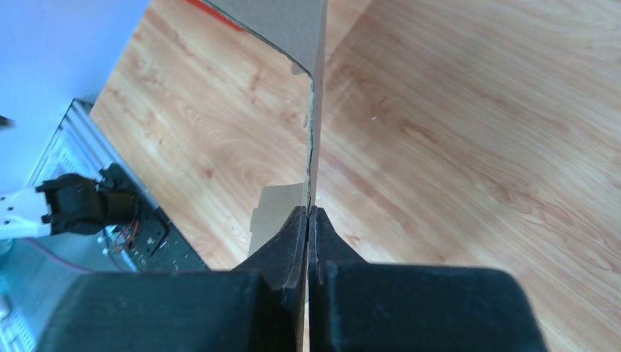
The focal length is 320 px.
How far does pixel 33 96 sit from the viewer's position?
0.634 meters

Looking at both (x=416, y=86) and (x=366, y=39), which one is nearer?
(x=416, y=86)

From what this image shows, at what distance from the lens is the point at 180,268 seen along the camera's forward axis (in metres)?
0.532

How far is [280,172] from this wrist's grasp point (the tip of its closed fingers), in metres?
0.323

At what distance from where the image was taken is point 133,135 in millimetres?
607

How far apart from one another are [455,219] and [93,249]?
0.668 m

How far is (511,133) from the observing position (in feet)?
1.151

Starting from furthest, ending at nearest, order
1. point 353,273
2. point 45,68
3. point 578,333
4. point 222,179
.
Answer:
point 45,68 → point 222,179 → point 578,333 → point 353,273

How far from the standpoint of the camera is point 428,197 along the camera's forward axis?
38.3cm

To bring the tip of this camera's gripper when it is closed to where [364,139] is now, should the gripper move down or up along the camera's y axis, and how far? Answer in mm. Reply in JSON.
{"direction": "up", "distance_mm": 64}

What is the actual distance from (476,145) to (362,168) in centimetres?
13.7

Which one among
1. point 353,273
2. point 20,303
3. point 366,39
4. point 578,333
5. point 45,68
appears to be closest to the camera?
point 353,273

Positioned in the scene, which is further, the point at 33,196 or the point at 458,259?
the point at 33,196

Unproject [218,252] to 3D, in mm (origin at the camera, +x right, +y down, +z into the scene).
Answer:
(-143, 126, 507)

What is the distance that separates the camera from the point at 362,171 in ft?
1.372

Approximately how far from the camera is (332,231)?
0.346 feet

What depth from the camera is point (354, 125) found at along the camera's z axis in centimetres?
42.7

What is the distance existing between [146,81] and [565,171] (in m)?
0.667

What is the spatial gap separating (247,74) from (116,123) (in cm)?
32.0

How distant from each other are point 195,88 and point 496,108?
0.462 meters

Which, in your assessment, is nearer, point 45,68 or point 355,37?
point 355,37

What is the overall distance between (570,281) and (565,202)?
82mm

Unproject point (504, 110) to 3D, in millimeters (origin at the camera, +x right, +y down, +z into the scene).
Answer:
(224, -73, 355)

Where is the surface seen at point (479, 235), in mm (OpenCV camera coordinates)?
(197, 70, 358)

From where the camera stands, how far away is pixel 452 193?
1.220 ft

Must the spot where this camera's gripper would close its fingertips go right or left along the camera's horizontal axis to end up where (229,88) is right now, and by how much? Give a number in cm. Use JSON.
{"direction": "left", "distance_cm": 12.2}

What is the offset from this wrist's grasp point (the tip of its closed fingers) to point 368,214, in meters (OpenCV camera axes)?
(0.086, 0.035, 0.262)
